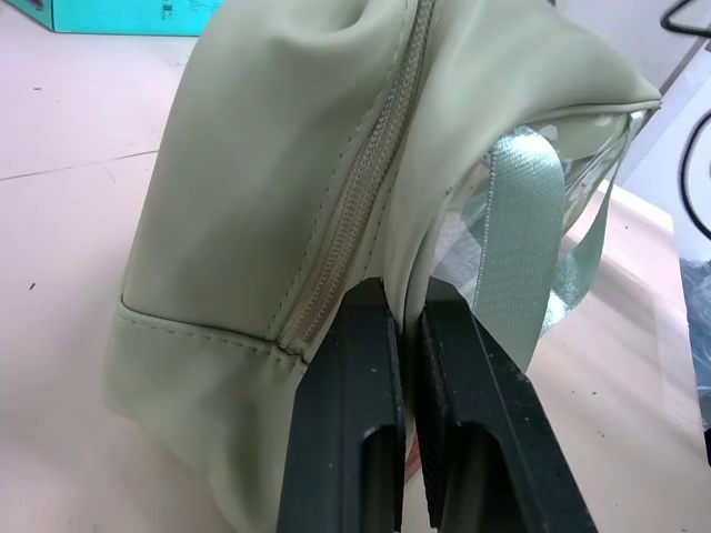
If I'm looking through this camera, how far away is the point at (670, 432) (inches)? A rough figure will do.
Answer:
10 inches
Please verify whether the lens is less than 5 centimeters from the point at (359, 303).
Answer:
nope
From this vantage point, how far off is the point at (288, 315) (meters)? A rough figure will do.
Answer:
0.11 meters
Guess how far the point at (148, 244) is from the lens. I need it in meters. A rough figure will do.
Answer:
0.11 meters
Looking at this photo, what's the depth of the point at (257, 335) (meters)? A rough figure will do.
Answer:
0.11 meters
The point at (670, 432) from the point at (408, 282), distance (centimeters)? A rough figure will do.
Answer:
28 centimeters
